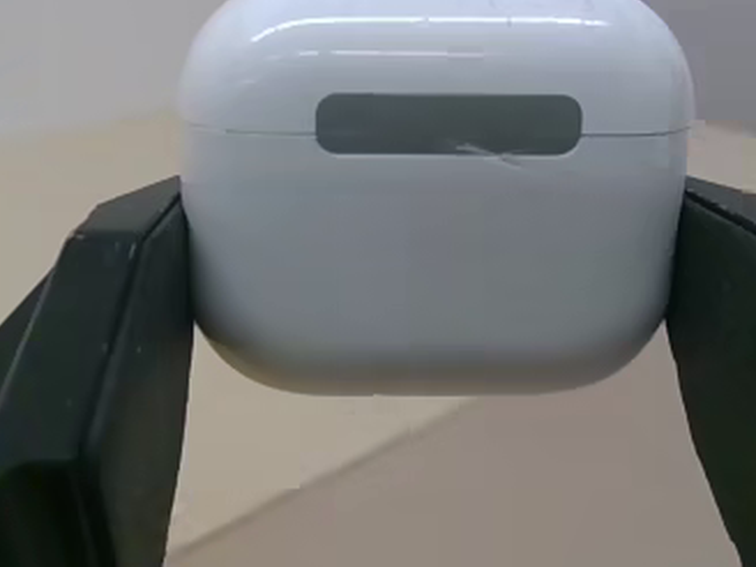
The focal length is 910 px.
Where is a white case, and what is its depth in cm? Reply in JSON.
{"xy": [416, 224], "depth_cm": 8.5}
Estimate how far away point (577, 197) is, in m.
0.084
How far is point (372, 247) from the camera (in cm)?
8.5
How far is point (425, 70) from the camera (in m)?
0.081
